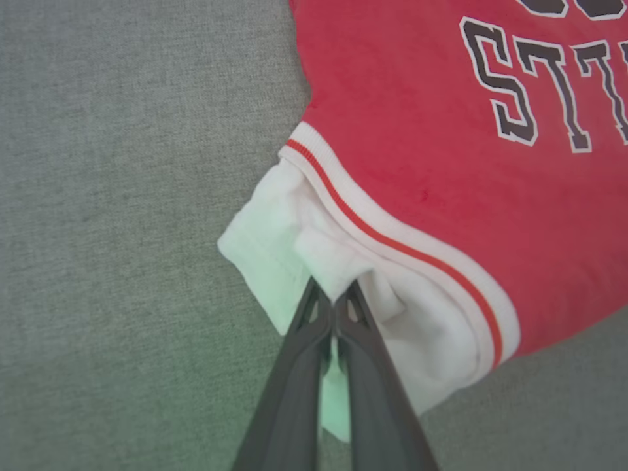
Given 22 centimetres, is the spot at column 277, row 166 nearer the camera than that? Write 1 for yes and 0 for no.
1
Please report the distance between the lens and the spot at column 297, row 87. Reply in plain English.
Its depth is about 14.5 centimetres.
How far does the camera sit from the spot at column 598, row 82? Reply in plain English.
About 15.1 centimetres from the camera.
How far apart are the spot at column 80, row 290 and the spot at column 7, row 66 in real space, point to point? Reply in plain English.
That's roughly 10.4 centimetres.
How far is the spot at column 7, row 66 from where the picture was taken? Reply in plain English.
Looks like 13.9 centimetres.
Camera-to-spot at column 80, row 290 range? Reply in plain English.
13.0 centimetres.
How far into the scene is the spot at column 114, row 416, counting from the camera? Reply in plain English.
12.8 centimetres.
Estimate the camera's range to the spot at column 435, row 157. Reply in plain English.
It's about 13.9 centimetres away.
